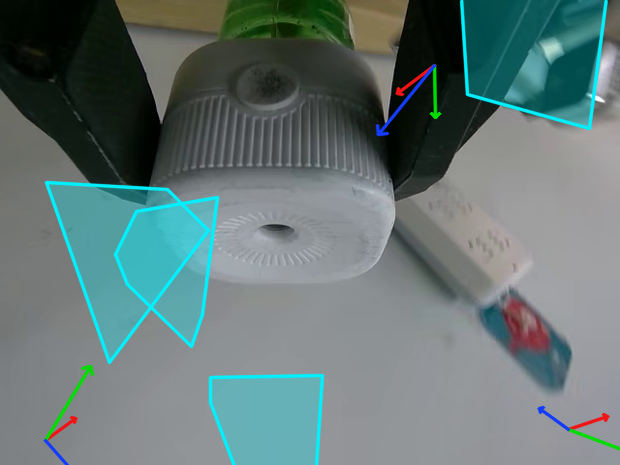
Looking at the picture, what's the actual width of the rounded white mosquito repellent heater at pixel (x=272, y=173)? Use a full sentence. Width-wise, the rounded white mosquito repellent heater at pixel (x=272, y=173) comes in at 4.8cm.
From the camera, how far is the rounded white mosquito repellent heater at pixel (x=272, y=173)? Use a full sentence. The distance between the lens and the rounded white mosquito repellent heater at pixel (x=272, y=173) is 6.9cm.
